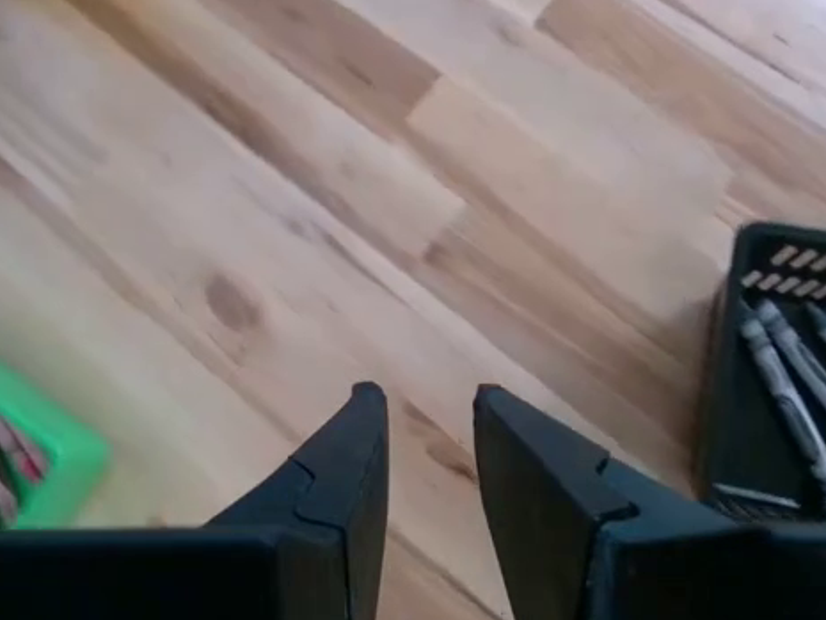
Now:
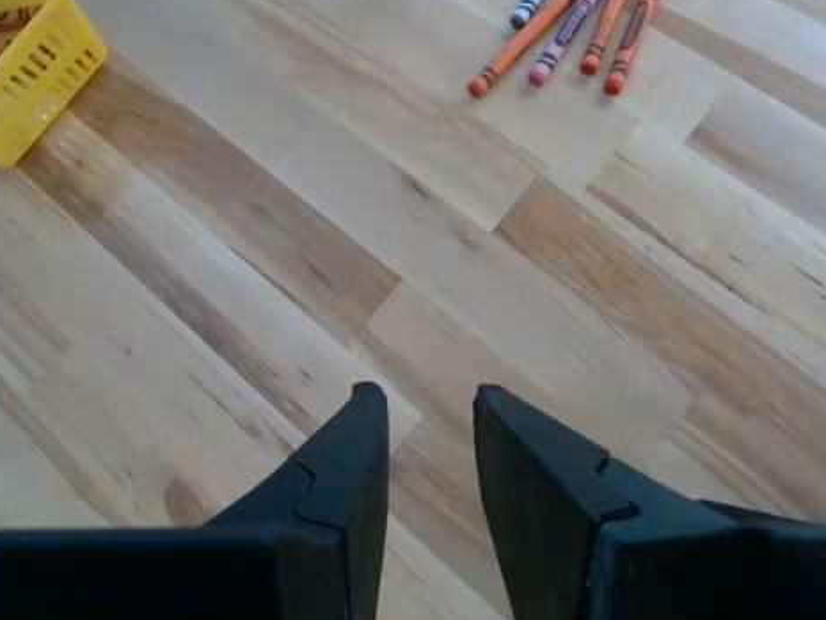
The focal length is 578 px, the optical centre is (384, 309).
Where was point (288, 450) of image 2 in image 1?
[329, 242]
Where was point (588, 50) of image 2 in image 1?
out of view
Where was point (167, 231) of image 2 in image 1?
[201, 41]
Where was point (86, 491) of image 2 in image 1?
[129, 294]
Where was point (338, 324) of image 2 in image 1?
[377, 120]
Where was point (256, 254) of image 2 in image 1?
[293, 58]
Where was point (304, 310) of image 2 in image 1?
[343, 108]
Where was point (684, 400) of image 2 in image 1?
[724, 176]
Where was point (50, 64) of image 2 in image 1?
out of view
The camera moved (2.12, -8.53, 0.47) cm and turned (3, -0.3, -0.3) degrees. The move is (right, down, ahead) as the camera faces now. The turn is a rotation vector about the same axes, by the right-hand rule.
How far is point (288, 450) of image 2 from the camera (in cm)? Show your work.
Same point in image 1: (329, 242)
Lens distortion: small
Corrected for the turn = (329, 242) rotated by (-3, 0.3, 0.3) degrees = (333, 272)
Disparity in y = 272 - 450 = -178 px
Pixels from centre = 272 - 309 = -37 px
Depth = (focal length × move down - pixels from centre × move ahead) / disparity = (578 × (-8.53) - (-37) × 0.47) / (-178) = (-4930.34 - (-17.39)) / (-178) = -4912.95 / (-178) = 27.6 cm
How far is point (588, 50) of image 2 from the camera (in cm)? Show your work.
Same point in image 1: out of view, so can't triangulate
Estimated depth ≈ 28.4 cm
